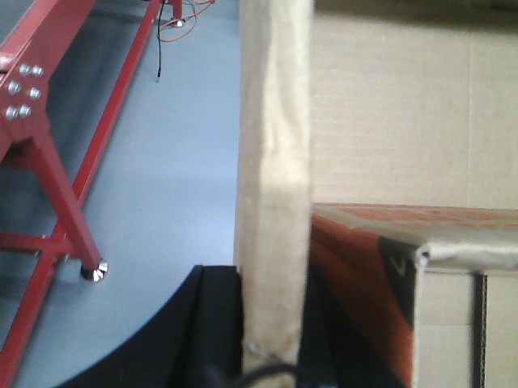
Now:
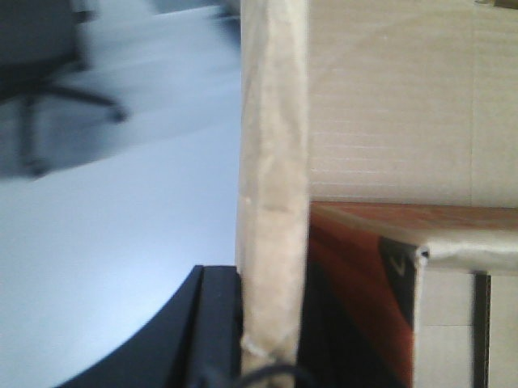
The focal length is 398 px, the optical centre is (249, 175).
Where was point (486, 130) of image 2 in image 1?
[482, 131]
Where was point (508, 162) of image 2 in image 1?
[503, 163]
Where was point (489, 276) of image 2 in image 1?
[485, 276]
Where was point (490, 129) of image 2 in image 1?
[486, 130]
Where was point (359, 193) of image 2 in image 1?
[356, 194]
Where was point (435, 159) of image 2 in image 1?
[431, 160]
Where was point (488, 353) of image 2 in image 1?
[483, 352]
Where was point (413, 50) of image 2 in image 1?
[410, 52]
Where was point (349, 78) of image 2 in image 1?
[346, 79]
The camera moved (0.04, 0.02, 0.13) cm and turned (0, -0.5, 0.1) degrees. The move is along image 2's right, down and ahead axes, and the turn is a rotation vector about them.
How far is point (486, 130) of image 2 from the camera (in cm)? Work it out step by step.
Match in image 1: (482, 131)
Lens distortion: small
Corrected for the turn = (482, 131) rotated by (0, 0.5, -0.1) degrees = (487, 130)
Shift in x = 487 - 486 = 1 px, too small to triangulate
Depth by eye ≈ 28.6 cm
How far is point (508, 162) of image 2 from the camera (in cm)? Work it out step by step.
Match in image 1: (503, 163)
Lens distortion: small
Corrected for the turn = (503, 163) rotated by (0, 0.5, -0.1) degrees = (508, 162)
Shift in x = 508 - 508 = 0 px, too small to triangulate
Depth by eye ≈ 28.2 cm
